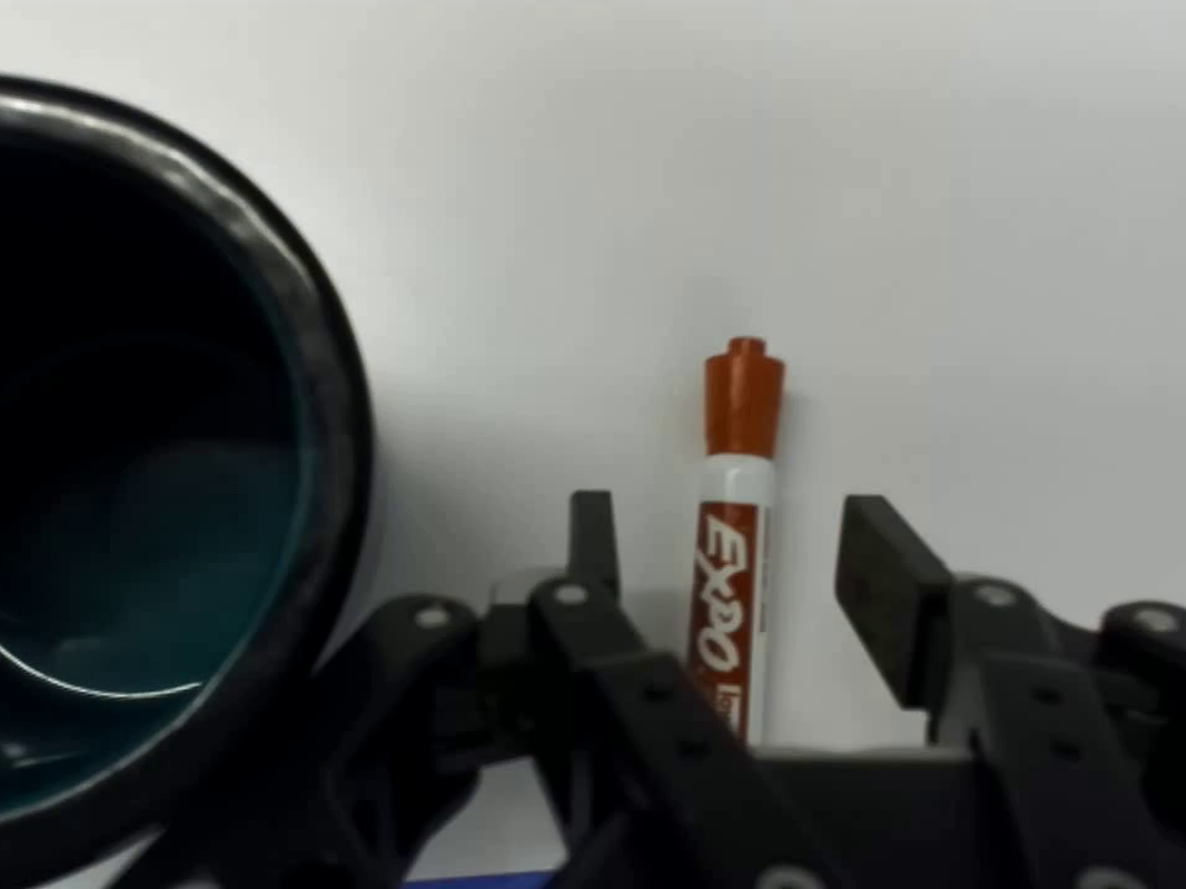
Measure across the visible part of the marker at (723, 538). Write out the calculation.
Real size ≈ 1.6 cm
Edges: (696, 537), (766, 541)
Size in pixels = √((766 − 696)² + (541 − 537)²) = 70 px
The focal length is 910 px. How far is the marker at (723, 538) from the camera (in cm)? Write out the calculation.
Depth = focal length × real size ÷ size in pixels = 910 × 1.6 ÷ 70 = 20.8 cm
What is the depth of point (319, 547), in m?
0.117
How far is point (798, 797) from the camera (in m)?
0.089
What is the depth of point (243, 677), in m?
0.113
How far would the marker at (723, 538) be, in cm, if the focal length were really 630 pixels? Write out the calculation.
Depth = focal length × real size ÷ size in pixels = 630 × 1.6 ÷ 70 = 14.4 cm
